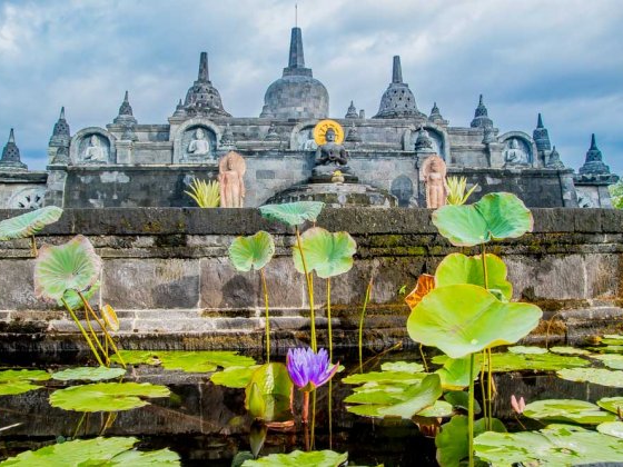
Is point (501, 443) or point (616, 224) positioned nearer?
point (501, 443)

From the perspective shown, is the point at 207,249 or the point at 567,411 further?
the point at 207,249

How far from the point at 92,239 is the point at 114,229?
0.42 ft

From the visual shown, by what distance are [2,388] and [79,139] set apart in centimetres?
1824

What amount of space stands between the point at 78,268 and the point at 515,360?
200 cm

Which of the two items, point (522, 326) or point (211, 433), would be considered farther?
point (211, 433)

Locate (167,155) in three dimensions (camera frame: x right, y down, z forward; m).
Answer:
(-4.99, -2.72, 18.71)

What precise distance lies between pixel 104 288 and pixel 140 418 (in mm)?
1502

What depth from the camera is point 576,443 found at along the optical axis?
1384mm

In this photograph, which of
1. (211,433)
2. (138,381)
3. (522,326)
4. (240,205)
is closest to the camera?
(522,326)

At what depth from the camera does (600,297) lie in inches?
130

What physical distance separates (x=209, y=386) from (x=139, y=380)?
315 millimetres

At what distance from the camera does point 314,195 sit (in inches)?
369

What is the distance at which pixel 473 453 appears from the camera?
4.13 feet

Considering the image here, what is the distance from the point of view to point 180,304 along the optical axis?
307cm

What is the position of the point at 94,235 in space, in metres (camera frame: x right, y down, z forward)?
(-1.23, 0.01, 3.04)

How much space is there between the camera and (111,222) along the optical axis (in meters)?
3.05

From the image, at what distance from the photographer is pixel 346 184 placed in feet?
32.2

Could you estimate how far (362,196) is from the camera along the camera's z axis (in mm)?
9375

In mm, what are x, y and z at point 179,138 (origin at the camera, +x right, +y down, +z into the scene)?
(-4503, -3249, 18448)

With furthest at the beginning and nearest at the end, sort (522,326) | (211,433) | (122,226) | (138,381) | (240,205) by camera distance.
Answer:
(240,205) → (122,226) → (138,381) → (211,433) → (522,326)

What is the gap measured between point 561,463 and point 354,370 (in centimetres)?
124

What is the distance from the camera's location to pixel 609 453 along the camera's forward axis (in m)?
1.30
